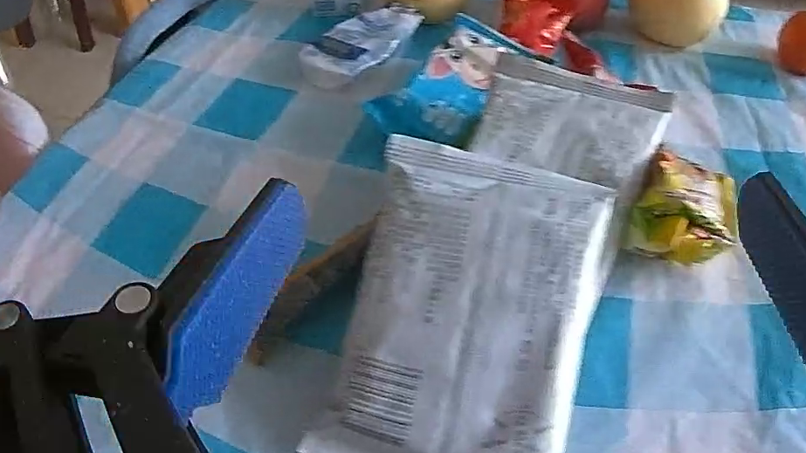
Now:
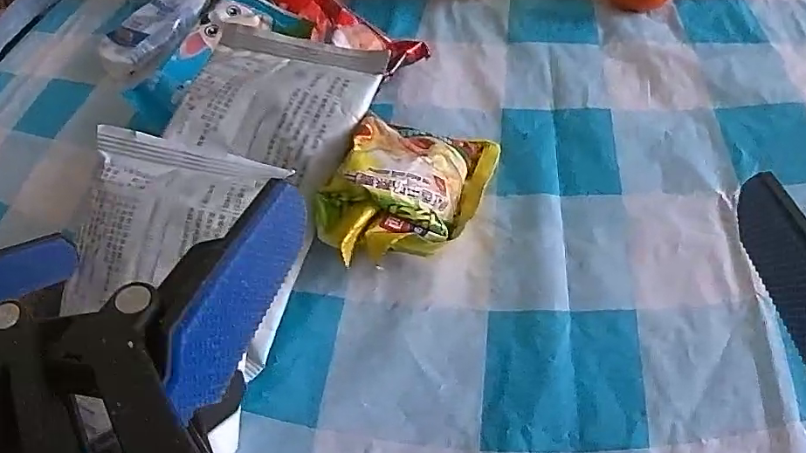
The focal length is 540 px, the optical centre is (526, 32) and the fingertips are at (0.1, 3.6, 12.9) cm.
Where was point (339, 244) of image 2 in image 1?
[665, 248]
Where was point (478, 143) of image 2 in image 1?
[719, 174]
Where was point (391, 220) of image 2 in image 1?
[698, 229]
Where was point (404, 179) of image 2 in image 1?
[706, 197]
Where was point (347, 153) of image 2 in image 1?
[653, 175]
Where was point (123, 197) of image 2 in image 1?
[450, 208]
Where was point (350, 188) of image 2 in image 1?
[666, 204]
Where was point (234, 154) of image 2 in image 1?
[553, 172]
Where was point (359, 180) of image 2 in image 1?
[677, 196]
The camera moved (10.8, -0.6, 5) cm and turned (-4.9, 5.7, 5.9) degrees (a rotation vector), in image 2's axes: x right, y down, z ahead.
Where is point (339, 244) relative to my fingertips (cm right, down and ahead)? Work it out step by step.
Match in image 1: (665, 248)
Lens distortion: too large to triangulate
Depth ≈ 16.6 cm
Right of the camera ≈ -6.4 cm
Down from the camera ≈ 7.3 cm
From the fingertips = (right, down, depth) - fingertips = (-6.4, 7.3, 16.6) - (0.1, 3.6, 12.9) = (-6.5, 3.7, 3.7) cm
Is that point where the fingertips would close? no
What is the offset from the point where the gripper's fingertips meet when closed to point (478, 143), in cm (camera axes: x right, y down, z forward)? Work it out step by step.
Match in image 1: (719, 174)
Lens distortion: too large to triangulate
Depth ≈ 24.6 cm
Right of the camera = (x - centre x) * depth / focal length = (478 - 526) * 24.6 / 540 = -2.2 cm
Down from the camera = (y - centre y) * depth / focal length = (143 - 32) * 24.6 / 540 = 5.1 cm
From the fingertips = (right, down, depth) - fingertips = (-2.2, 5.1, 24.6) - (0.1, 3.6, 12.9) = (-2.3, 1.5, 11.7) cm
Is that point where the fingertips would close? no
